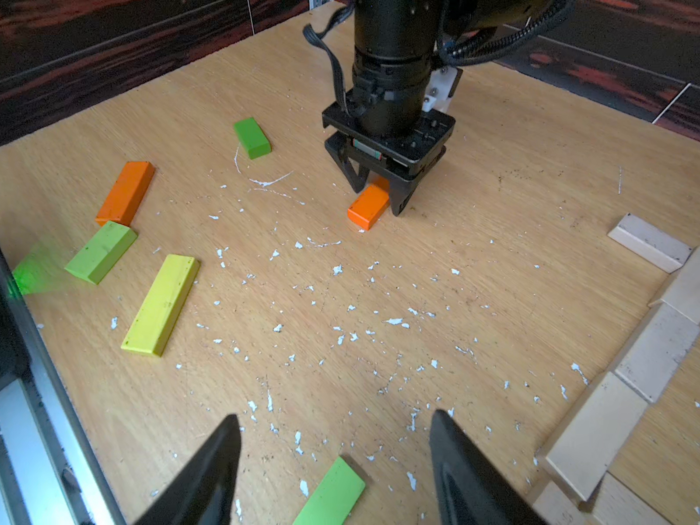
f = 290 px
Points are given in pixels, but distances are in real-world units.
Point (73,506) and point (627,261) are 51.4 centimeters apart.
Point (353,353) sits 25.5 centimeters from the camera.
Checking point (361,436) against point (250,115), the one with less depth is point (361,436).
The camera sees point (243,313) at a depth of 26.8 centimeters.
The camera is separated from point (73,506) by 19.1 centimeters.
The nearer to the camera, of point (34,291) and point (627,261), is point (34,291).
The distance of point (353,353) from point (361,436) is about 5.9 centimeters.
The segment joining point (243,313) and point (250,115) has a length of 29.5 centimeters.
